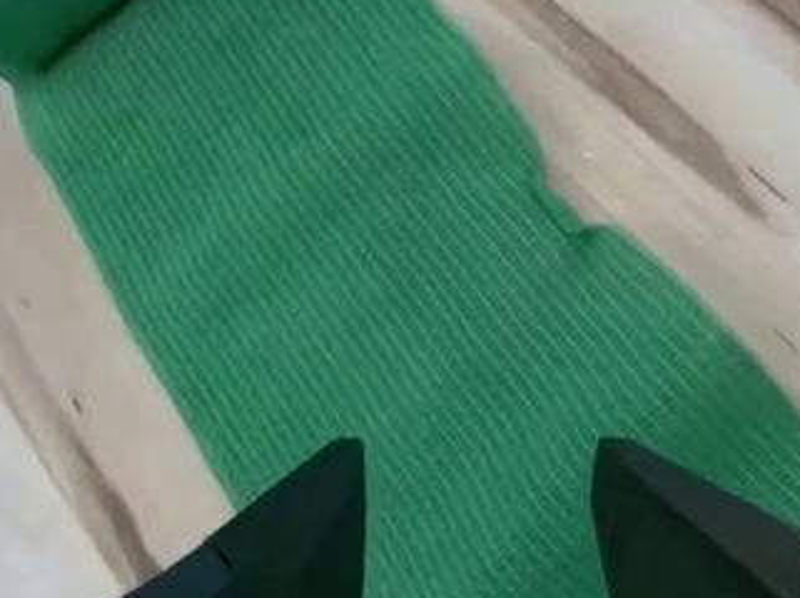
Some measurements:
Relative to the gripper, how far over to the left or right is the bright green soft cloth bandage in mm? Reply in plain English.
19 mm left, approximately.
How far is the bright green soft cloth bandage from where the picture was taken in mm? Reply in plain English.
I'd estimate 175 mm.
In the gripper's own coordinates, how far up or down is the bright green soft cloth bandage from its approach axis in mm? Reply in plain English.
It's 3 mm up.
